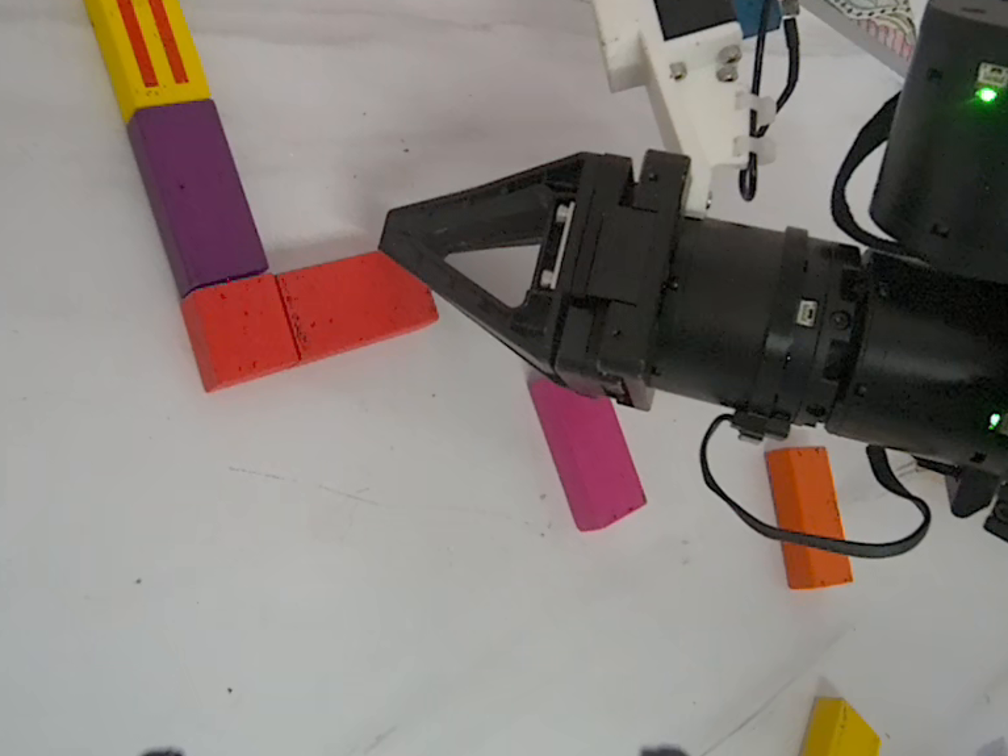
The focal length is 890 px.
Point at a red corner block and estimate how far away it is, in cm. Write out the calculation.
Location: (238, 316)
Endpoints: (190, 344), (287, 315)
Apparent span = sqrt((287 - 190)^2 + (344 - 315)^2) = 101 px
Real span: about 3.3 cm
Depth = focal length * real span / apparent span = 890 * 3.3 / 101 = 29.1 cm
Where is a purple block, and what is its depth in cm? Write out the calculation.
Location: (178, 136)
Endpoints: (167, 104), (225, 282)
Apparent span = sqrt((225 - 167)^2 + (282 - 104)^2) = 187 px
Real span: about 6.0 cm
Depth = focal length * real span / apparent span = 890 * 6.0 / 187 = 28.6 cm
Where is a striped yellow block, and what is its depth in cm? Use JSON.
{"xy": [151, 58], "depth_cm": 29.8}
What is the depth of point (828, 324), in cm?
24.6
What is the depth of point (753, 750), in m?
0.38
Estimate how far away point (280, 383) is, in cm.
30.8
